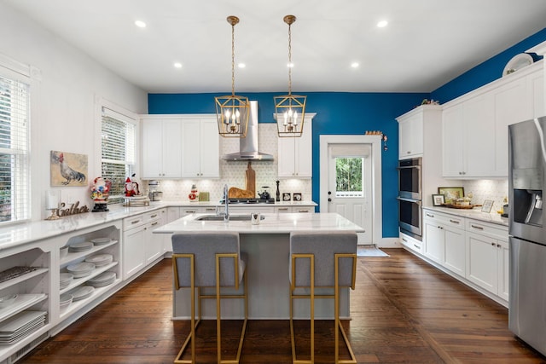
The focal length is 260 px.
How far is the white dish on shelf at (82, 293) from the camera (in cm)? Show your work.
Endpoints: (72, 296), (94, 288)
Real size ~ 24.3 cm
Apparent size = sqrt((94 - 72)**2 + (296 - 288)**2) = 23 px
Distance = focal length * real size / apparent size = 260 * 24.3 / 23 = 274.7 cm
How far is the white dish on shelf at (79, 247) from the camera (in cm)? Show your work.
Endpoints: (68, 249), (93, 244)
Real size ~ 26.8 cm
Apparent size = sqrt((93 - 68)**2 + (249 - 244)**2) = 25 px
Distance = focal length * real size / apparent size = 260 * 26.8 / 25 = 278.7 cm
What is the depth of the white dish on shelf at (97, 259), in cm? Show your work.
Endpoints: (84, 260), (113, 256)
Real size ~ 32.8 cm
Apparent size = sqrt((113 - 84)**2 + (260 - 256)**2) = 29 px
Distance = focal length * real size / apparent size = 260 * 32.8 / 29 = 294.1 cm
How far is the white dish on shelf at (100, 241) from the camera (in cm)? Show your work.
Endpoints: (91, 242), (112, 240)
Real size ~ 23.4 cm
Apparent size = sqrt((112 - 91)**2 + (242 - 240)**2) = 21 px
Distance = focal length * real size / apparent size = 260 * 23.4 / 21 = 289.7 cm
